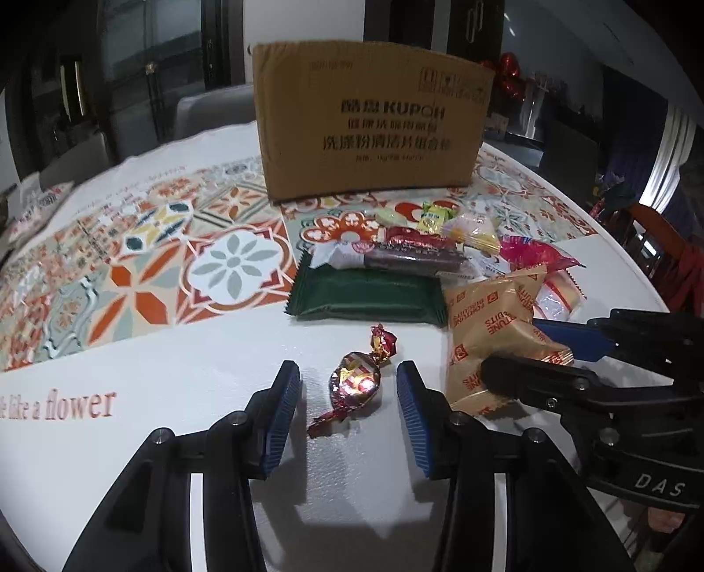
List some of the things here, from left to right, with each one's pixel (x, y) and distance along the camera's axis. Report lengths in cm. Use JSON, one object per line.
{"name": "gray chair", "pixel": [195, 115], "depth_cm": 48.1}
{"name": "brown cardboard box", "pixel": [335, 116], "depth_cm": 18.6}
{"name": "shiny red wrapped candy", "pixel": [356, 379], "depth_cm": 11.4}
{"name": "dark green snack packet", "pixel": [367, 295], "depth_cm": 15.2}
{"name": "shiny red wrapped candy", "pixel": [402, 236], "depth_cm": 18.1}
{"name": "yellow candy packet", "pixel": [433, 218], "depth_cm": 21.1}
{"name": "yellow candy packet", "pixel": [477, 230], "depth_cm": 18.7}
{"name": "pink candy wrapper", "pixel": [521, 252], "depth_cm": 17.9}

